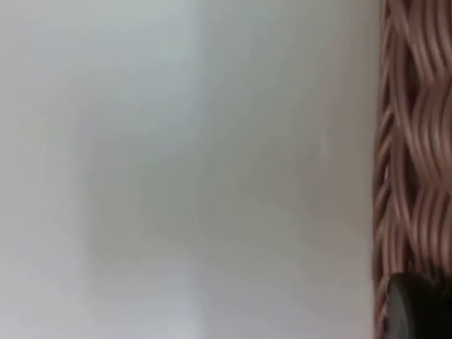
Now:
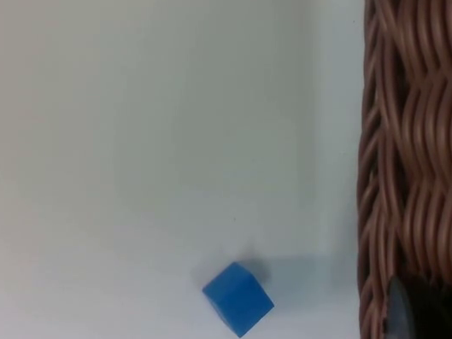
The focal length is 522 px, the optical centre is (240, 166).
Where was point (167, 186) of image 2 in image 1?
out of view
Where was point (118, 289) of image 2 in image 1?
out of view
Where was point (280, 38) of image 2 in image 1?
out of view
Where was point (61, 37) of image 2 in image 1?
out of view
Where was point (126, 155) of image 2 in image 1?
out of view
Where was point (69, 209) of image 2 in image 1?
out of view
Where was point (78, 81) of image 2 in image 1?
out of view
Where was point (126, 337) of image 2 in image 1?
out of view
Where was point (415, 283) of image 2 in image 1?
on the gripper
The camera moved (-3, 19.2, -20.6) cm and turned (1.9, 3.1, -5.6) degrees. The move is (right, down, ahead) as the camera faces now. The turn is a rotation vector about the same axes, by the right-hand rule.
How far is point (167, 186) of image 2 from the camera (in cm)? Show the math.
Same point in image 1: out of view, so can't triangulate
Estimated depth ≈ 33.1 cm
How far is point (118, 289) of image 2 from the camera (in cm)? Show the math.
Same point in image 1: out of view, so can't triangulate
Estimated depth ≈ 32.2 cm
